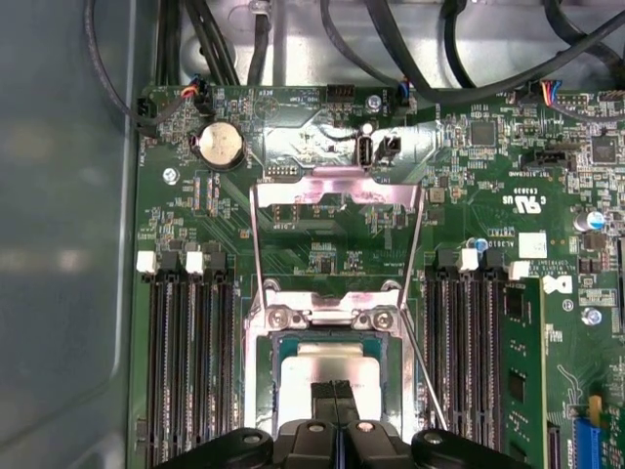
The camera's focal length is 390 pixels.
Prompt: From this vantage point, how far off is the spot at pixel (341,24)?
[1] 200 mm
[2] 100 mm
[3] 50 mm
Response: [1] 200 mm

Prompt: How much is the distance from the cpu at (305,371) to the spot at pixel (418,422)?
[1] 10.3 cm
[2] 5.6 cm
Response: [2] 5.6 cm

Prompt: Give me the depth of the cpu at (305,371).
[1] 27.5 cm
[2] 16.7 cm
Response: [2] 16.7 cm

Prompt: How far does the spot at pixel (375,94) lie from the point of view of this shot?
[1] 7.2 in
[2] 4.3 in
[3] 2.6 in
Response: [1] 7.2 in

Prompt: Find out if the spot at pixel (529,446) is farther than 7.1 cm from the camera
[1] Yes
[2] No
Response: [1] Yes

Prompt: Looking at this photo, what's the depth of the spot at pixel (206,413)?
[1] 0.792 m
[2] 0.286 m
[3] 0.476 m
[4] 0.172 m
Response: [4] 0.172 m

